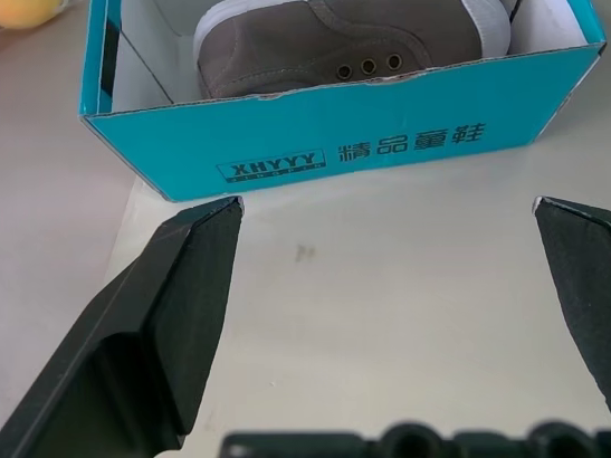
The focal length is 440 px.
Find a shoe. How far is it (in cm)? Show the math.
Position in the image: (392, 22)
Edges: (196, 55), (501, 5)
Size in pixels = √((501 − 196)² + (55 − 5)²) = 309 px
Physical size ≈ 14.7 cm
Depth = focal length × physical size / size in pixels = 440 × 14.7 / 309 = 20.9 cm
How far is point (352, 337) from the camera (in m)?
0.193
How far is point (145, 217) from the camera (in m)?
0.217
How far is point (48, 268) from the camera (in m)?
0.206
